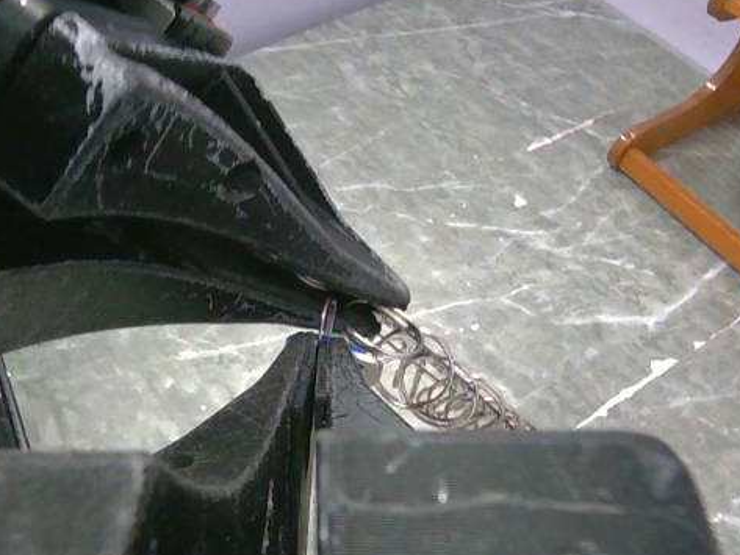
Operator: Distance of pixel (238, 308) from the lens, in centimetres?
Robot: 13.5
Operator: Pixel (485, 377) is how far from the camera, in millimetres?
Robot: 452
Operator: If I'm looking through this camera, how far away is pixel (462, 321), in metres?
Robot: 0.478
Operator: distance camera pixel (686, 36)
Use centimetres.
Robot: 66.4
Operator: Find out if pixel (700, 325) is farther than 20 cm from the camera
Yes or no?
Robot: yes
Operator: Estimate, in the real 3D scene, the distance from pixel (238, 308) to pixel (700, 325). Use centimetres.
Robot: 44.2
